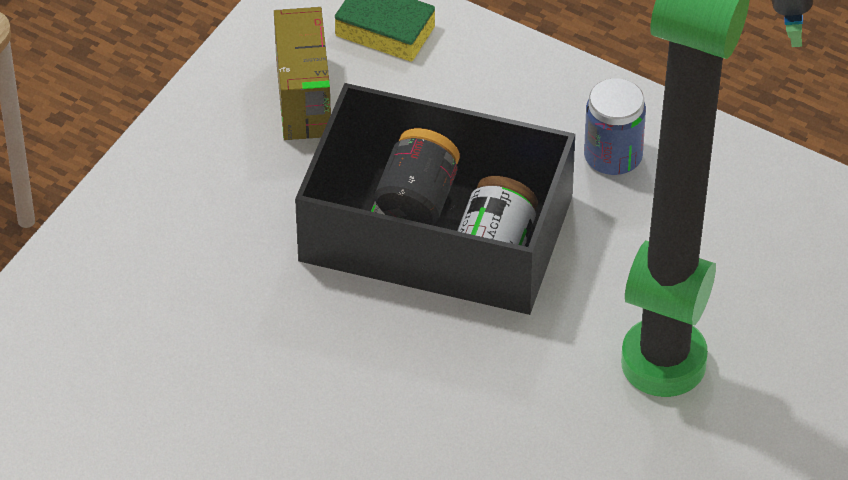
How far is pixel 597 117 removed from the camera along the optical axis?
168.22 inches

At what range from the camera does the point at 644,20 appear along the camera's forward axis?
581.9 cm

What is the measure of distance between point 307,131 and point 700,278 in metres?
0.640

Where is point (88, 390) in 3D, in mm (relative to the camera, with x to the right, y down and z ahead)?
(-405, 182, 4127)

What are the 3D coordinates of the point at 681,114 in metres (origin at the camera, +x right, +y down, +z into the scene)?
(0.285, -0.139, 3.784)

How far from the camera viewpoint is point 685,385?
4.104 meters

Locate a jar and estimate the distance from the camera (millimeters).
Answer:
(614,126), 4272 millimeters

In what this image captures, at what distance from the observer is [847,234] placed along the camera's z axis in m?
4.280

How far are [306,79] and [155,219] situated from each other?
0.854 feet

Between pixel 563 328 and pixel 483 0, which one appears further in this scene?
pixel 483 0

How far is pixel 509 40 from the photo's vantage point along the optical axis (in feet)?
14.748

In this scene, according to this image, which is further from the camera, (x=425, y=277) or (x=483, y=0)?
(x=483, y=0)

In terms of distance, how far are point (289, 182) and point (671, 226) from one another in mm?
624

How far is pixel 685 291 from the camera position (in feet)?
13.066

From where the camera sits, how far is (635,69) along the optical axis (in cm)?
574.6

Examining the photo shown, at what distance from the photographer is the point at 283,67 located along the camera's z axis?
14.221 ft

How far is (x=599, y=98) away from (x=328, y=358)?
18.94 inches
